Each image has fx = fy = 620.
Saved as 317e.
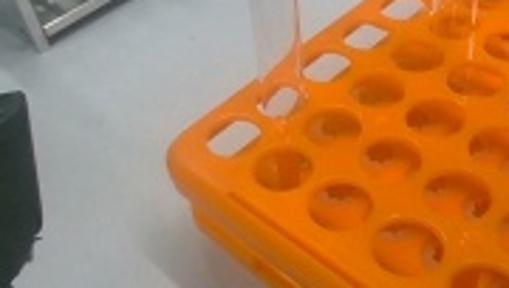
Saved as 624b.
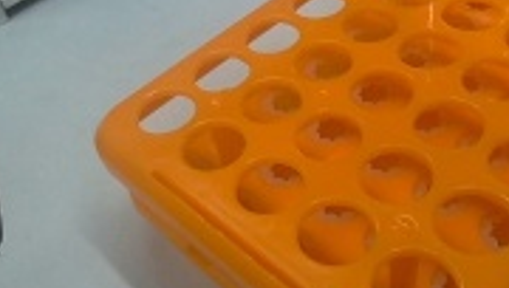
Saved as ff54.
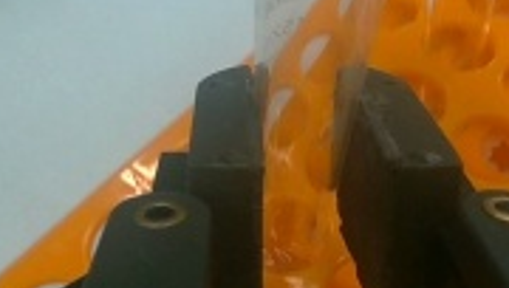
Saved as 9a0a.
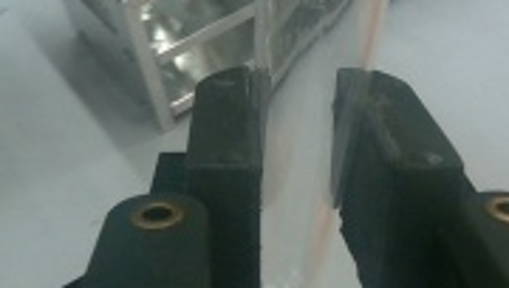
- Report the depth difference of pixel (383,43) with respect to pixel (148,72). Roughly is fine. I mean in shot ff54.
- Estimated -67 mm.
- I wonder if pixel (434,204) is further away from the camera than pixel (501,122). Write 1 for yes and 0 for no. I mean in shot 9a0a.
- 0
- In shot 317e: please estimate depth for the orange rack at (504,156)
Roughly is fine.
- Its depth is about 183 mm.
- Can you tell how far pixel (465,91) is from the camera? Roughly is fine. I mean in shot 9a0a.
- It's about 276 mm away.
